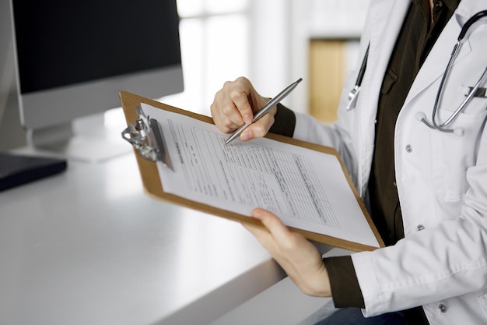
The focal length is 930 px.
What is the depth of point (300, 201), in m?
1.01
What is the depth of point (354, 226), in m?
1.03
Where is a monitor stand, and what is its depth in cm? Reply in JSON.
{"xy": [79, 140], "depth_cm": 155.1}
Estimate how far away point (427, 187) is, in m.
1.09
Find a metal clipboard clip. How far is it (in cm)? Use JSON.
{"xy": [148, 139], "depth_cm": 97.0}
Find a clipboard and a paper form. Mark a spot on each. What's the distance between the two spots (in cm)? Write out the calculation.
Clipboard: at (157, 151), depth ≈ 95.9 cm
Paper form: at (261, 178), depth ≈ 101.5 cm
Offset across the image ≈ 11.2 cm
Depth offset = 101.5 − 95.9 = 5.6 cm
Straight-line distance = √(offset across the image² + depth offset²) = √(11.2² + 5.6²) = 12.5 cm
